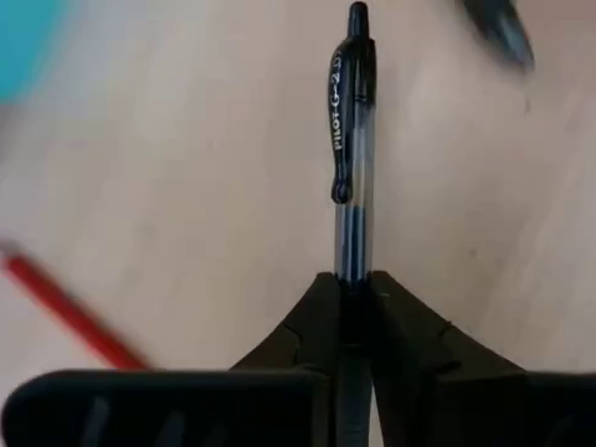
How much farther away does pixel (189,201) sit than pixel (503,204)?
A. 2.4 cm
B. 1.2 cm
A. 2.4 cm

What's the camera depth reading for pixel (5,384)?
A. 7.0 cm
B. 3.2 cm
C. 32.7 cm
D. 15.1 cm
D. 15.1 cm

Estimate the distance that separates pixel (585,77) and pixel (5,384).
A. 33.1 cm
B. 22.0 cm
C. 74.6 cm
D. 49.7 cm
B. 22.0 cm

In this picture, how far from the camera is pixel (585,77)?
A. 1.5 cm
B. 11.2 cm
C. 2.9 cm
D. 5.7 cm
B. 11.2 cm

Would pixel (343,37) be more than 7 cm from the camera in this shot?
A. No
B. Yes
B. Yes

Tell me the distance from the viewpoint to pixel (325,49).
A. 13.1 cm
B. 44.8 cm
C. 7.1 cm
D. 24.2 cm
A. 13.1 cm

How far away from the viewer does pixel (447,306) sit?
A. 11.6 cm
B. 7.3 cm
A. 11.6 cm

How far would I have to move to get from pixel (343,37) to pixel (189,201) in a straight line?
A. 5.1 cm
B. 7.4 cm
B. 7.4 cm

